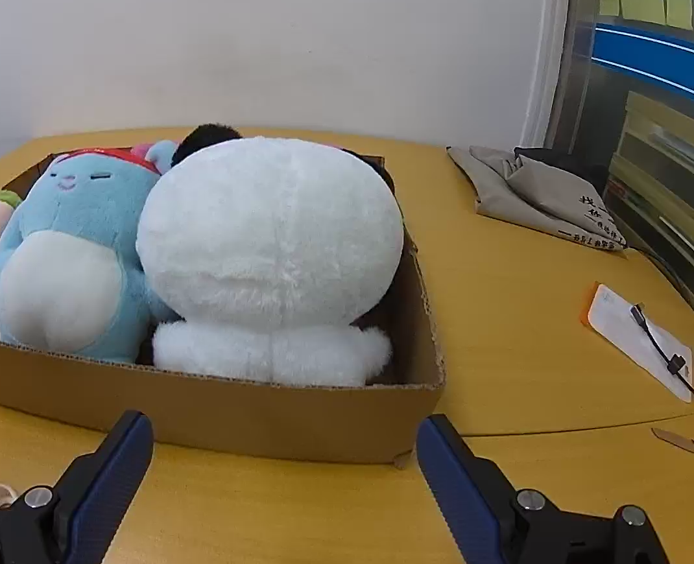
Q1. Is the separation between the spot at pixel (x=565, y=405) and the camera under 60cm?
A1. Yes

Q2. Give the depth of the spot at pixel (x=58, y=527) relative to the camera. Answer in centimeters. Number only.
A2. 5.2

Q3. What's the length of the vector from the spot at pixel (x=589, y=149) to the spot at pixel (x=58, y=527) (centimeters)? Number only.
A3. 110.6

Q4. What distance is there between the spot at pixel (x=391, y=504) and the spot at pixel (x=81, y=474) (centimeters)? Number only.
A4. 19.4

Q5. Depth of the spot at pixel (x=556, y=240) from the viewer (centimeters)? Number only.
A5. 57.9

